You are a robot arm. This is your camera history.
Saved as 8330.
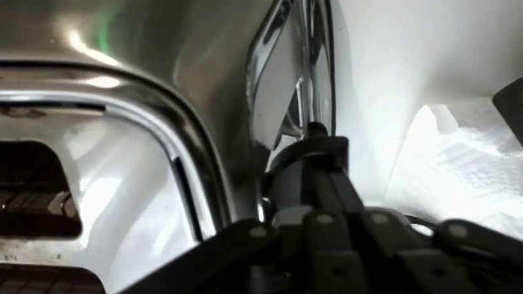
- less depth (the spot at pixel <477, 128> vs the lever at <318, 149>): lever at <318, 149>
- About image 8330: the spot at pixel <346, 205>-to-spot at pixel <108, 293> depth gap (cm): 2.5
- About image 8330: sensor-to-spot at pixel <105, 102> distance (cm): 12.5
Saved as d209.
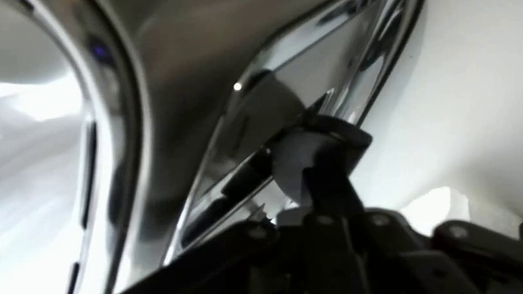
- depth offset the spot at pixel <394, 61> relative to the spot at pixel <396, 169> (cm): -4.7
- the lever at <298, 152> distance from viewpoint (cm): 16.8
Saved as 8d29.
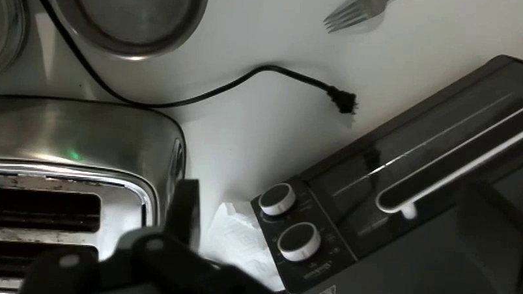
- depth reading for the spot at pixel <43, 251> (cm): 42.3
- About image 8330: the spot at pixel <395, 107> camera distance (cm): 30.9
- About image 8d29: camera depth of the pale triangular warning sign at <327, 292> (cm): 44.3
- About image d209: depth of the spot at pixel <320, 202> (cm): 14.2
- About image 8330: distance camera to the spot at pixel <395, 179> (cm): 33.3
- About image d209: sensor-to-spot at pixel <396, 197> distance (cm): 27.7
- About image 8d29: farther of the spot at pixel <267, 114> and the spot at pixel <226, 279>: spot at pixel <267, 114>
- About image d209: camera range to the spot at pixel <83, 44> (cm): 8.2
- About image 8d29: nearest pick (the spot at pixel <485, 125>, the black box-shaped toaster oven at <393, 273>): black box-shaped toaster oven at <393, 273>
